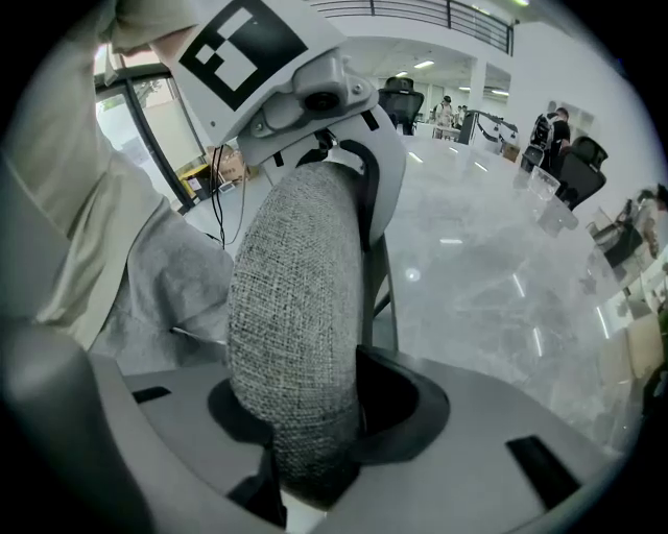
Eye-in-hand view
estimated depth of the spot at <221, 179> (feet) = 7.4
